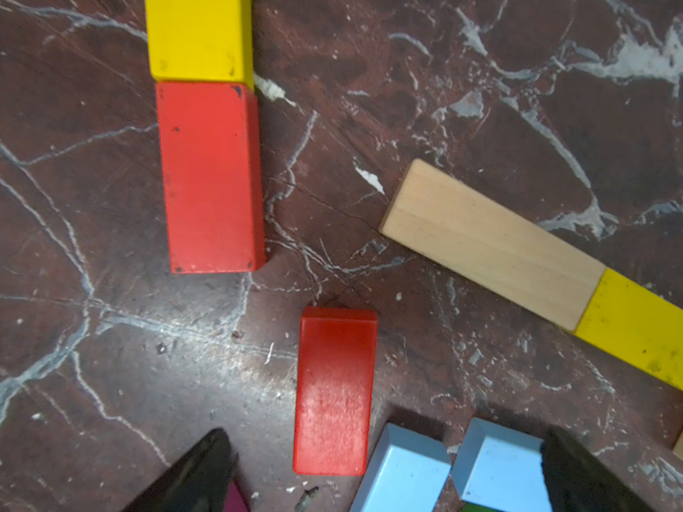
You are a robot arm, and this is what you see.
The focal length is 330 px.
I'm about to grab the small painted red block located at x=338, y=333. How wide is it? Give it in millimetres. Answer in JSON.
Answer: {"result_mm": 29}
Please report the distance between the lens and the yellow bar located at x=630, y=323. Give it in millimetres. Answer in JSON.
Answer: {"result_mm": 141}
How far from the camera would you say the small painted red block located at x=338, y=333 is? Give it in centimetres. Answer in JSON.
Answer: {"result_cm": 12.6}
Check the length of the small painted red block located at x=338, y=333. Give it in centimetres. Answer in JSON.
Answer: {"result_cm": 6.3}
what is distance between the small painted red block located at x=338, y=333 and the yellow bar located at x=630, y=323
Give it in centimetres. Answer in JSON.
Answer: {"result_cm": 12.3}
